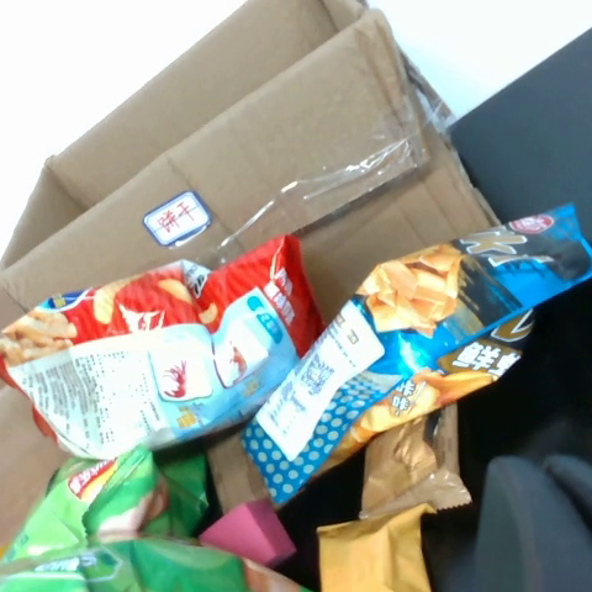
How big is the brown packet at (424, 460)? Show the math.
Real size ≈ 4.8 cm
Edges: (366, 470), (458, 455)
Apparent size = √((458 - 366)² + (470 - 455)²) = 93 px
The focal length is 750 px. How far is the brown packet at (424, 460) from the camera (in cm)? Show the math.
Depth = focal length × real size / apparent size = 750 × 4.8 / 93 = 38.7 cm
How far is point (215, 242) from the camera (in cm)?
43.8
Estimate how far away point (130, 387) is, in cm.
42.1
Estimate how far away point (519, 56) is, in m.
0.602
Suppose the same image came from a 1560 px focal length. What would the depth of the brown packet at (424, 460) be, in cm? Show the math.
Depth = focal length × real size / apparent size = 1560 × 4.8 / 93 = 80.5 cm
